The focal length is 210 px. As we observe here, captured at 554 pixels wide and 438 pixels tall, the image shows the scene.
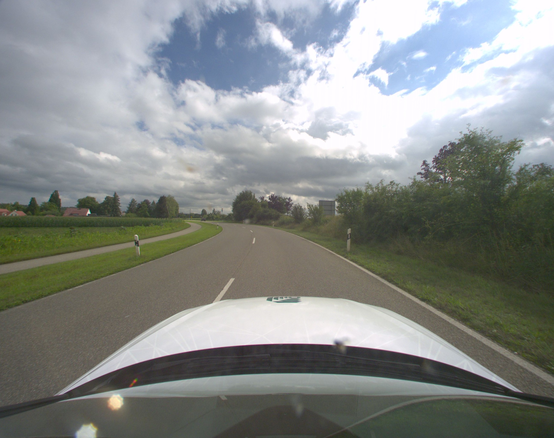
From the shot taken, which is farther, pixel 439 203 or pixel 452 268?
pixel 439 203

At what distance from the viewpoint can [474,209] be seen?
7.00 meters

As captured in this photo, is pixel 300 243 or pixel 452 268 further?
pixel 300 243

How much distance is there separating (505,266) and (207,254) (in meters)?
9.94

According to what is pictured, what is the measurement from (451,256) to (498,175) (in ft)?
9.59

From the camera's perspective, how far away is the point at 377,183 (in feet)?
42.0

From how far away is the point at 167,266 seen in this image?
23.8 ft

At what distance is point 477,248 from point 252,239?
12.4m

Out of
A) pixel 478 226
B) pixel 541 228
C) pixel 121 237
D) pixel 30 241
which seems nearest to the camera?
pixel 541 228

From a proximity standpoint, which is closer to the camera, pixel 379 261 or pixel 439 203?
pixel 379 261

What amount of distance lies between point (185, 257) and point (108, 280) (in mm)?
3359

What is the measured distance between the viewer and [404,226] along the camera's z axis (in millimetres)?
9712

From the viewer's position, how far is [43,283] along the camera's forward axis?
5308mm

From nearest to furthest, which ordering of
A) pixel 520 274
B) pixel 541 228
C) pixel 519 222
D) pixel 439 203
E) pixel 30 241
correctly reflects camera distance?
pixel 520 274 < pixel 541 228 < pixel 519 222 < pixel 439 203 < pixel 30 241

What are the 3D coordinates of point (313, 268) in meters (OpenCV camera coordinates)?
(1.00, 1.53, 6.40)

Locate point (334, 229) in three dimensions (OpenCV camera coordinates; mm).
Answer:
(4838, 1034, 18755)

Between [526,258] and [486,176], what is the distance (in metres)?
3.36

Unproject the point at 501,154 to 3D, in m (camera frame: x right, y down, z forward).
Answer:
(6.91, -1.97, 6.50)

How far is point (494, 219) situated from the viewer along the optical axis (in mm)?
6547

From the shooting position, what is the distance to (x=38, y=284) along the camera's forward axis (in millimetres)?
5357

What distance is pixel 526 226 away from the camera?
5993mm

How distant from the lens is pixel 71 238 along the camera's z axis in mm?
13843

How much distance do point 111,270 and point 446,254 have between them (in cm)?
1076
